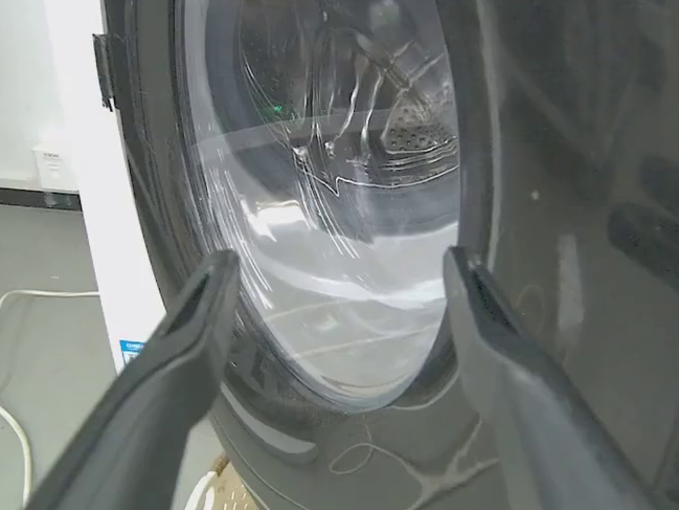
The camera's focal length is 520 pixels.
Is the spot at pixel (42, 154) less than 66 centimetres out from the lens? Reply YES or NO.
NO
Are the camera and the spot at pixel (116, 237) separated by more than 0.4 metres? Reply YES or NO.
YES
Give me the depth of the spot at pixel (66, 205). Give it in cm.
118.3 centimetres
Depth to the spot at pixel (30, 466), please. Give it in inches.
25.0 inches
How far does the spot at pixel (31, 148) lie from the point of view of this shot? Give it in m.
1.131 metres
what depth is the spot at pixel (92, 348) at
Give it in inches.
32.0 inches
